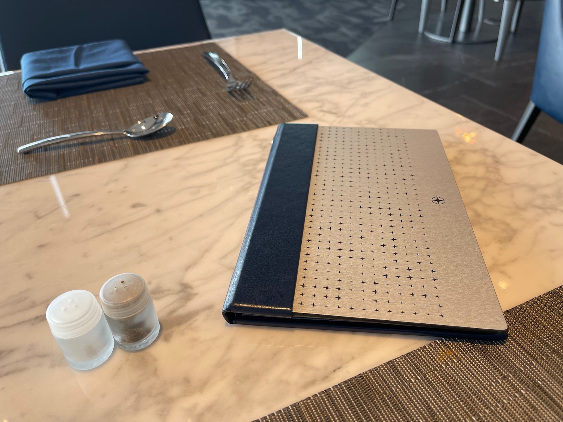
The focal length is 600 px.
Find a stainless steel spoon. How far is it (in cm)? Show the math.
Pixel: (131, 131)
Edge pixels: (17, 147), (172, 118)
Span in pixels = sqrt((172 - 17)**2 + (147 - 118)**2) = 158 px
Physical span ~ 20.3 cm
Distance from the camera = focal length * physical span / span in pixels = 600 * 20.3 / 158 = 77.1 cm
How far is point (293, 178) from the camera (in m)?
0.620
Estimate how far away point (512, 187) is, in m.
0.641
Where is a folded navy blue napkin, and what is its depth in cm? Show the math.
Pixel: (80, 69)
Edge pixels: (21, 76), (142, 63)
Span in pixels = sqrt((142 - 21)**2 + (76 - 63)**2) = 122 px
Physical span ~ 18.4 cm
Distance from the camera = focal length * physical span / span in pixels = 600 * 18.4 / 122 = 90.5 cm
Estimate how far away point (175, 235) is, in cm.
60.1
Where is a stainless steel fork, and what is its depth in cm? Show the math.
Pixel: (226, 72)
Edge pixels: (205, 51), (245, 89)
Span in pixels = sqrt((245 - 205)**2 + (89 - 51)**2) = 55 px
Physical span ~ 8.6 cm
Distance from the camera = focal length * physical span / span in pixels = 600 * 8.6 / 55 = 93.8 cm
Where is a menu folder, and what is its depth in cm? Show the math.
Pixel: (378, 265)
Edge pixels: (254, 206), (488, 278)
Span in pixels = sqrt((488 - 254)**2 + (278 - 206)**2) = 245 px
Physical span ~ 22.0 cm
Distance from the camera = focal length * physical span / span in pixels = 600 * 22.0 / 245 = 53.9 cm
